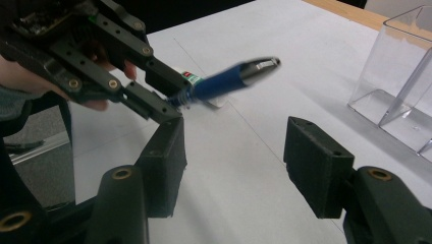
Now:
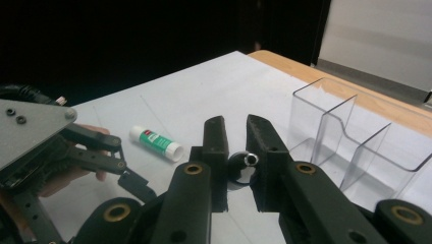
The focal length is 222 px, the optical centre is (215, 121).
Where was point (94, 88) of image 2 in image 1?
hidden
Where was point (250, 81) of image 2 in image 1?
[299, 25]
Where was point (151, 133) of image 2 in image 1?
[191, 75]
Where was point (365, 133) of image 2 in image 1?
out of view
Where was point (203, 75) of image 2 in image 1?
[243, 18]
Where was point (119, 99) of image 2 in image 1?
[151, 41]
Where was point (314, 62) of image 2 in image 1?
hidden
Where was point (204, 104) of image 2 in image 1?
[247, 48]
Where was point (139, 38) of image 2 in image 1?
out of view
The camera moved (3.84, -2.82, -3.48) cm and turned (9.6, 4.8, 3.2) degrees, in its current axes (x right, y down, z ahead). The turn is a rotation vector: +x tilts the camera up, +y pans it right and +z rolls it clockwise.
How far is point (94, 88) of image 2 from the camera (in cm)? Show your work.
Match in image 1: hidden, so can't triangulate
Estimated depth ≈ 109.3 cm
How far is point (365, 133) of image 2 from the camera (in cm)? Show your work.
Match in image 1: out of view, so can't triangulate
Estimated depth ≈ 26.0 cm
